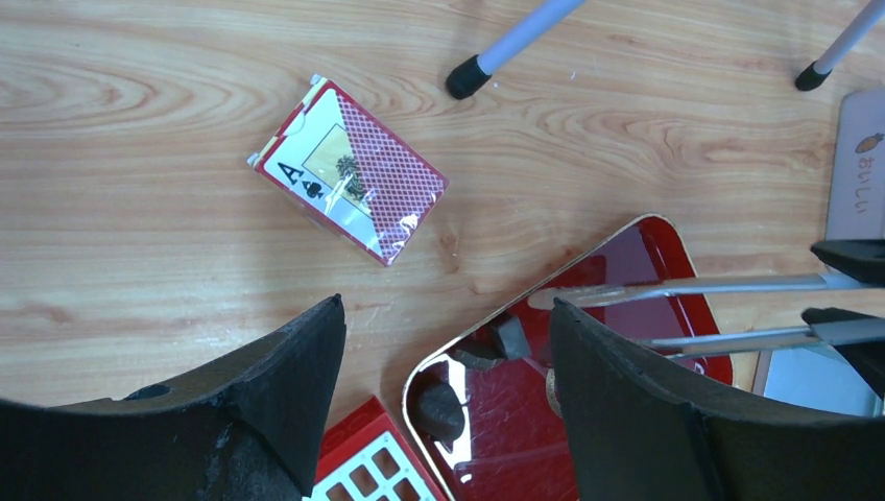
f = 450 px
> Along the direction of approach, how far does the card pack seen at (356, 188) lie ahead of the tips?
0.107 meters in the pointing direction.
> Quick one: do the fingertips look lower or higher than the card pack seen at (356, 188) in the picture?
The fingertips are lower in the picture.
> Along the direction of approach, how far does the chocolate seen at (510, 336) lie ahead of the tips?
0.057 meters in the pointing direction.
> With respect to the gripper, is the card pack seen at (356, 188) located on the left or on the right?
Left, I think.
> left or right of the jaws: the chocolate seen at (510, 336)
Right!
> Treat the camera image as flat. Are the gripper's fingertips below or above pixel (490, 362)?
In the camera image, the gripper's fingertips are above pixel (490, 362).
